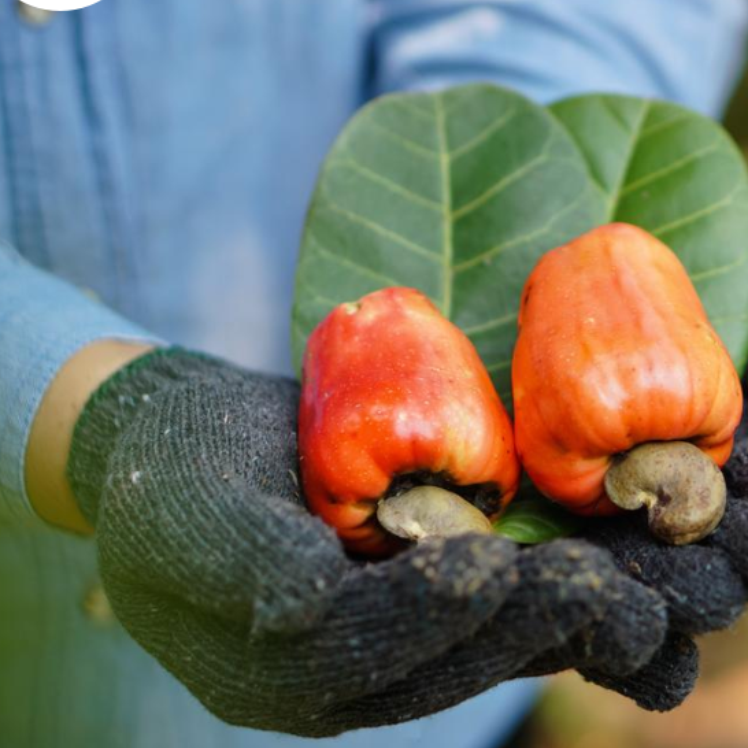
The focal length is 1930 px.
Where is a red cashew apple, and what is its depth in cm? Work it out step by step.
Location: (622, 384)
Edges: (584, 236), (670, 541)
Apparent size = sqrt((670 - 584)^2 + (541 - 236)^2) = 317 px
True size ≈ 8.8 cm
Distance from the camera = focal length * true size / apparent size = 1930 * 8.8 / 317 = 53.6 cm
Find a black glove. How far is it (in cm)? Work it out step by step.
Location: (297, 577)
Edges: (70, 477), (688, 678)
Apparent size = sqrt((688 - 70)^2 + (678 - 477)^2) = 650 px
True size ≈ 16.4 cm
Distance from the camera = focal length * true size / apparent size = 1930 * 16.4 / 650 = 48.7 cm
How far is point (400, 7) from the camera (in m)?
0.703
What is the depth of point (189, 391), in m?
0.525
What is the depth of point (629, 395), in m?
0.531
